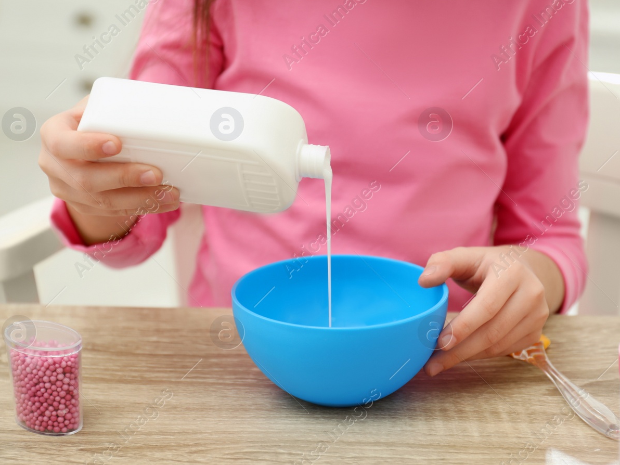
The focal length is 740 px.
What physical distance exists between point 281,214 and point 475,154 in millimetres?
226

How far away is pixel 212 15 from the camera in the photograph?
32.4 inches

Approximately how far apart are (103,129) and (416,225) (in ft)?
1.28

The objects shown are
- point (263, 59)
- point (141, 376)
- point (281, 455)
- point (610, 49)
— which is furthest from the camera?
point (610, 49)

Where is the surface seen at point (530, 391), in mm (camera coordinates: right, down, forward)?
(173, 125, 578)

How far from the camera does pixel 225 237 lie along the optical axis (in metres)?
0.87

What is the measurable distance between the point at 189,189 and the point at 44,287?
1.65 meters

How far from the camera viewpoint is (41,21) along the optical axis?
336 cm

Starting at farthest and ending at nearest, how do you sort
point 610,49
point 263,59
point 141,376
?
point 610,49
point 263,59
point 141,376

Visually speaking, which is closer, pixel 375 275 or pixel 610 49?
pixel 375 275

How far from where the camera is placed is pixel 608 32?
3107mm

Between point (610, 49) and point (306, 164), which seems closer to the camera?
point (306, 164)

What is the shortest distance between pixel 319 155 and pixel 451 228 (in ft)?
1.03

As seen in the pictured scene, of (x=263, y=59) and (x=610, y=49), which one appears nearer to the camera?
(x=263, y=59)

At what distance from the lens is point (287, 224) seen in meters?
0.83

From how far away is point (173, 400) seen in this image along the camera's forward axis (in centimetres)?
56

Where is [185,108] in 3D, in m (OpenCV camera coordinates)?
(-0.09, -0.09, 0.51)

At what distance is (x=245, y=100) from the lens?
521mm

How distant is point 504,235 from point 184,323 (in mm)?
413

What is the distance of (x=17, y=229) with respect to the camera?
0.78 meters

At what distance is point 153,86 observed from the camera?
1.71ft

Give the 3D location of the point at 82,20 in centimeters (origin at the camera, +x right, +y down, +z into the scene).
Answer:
(-100, -94, 330)

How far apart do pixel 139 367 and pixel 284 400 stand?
0.43 feet
